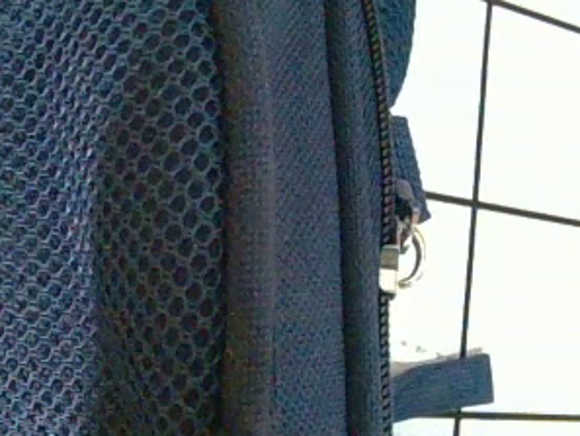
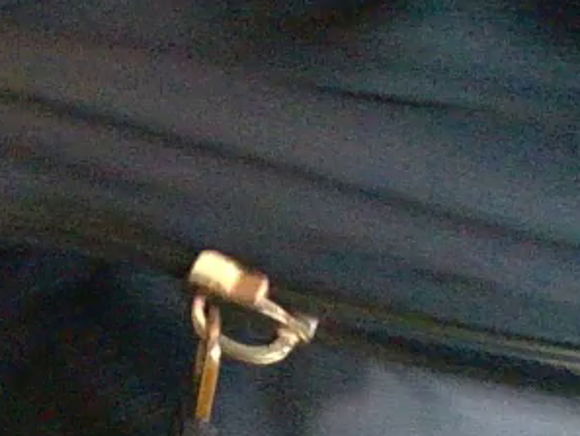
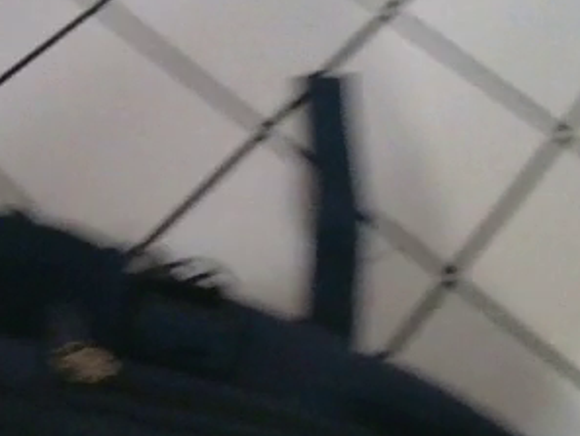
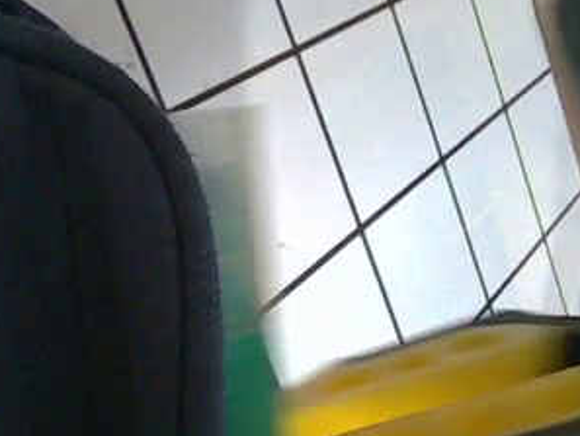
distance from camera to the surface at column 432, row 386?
0.14 meters
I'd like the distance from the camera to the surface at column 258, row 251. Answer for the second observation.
0.12 meters
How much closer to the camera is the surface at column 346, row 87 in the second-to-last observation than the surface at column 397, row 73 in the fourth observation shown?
0.11 meters
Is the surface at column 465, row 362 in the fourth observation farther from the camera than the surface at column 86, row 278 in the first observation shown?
yes
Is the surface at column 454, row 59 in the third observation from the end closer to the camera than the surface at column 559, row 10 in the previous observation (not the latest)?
yes
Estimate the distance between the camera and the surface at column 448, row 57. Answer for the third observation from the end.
0.12 meters
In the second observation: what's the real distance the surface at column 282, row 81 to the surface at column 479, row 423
0.06 meters
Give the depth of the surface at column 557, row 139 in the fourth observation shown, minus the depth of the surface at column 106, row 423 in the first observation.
0.56 meters
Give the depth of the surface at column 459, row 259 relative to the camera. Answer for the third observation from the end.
0.12 meters
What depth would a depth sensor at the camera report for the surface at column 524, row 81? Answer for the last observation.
0.60 meters
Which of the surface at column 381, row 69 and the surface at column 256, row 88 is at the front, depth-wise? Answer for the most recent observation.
the surface at column 256, row 88
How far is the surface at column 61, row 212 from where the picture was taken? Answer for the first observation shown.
0.08 meters
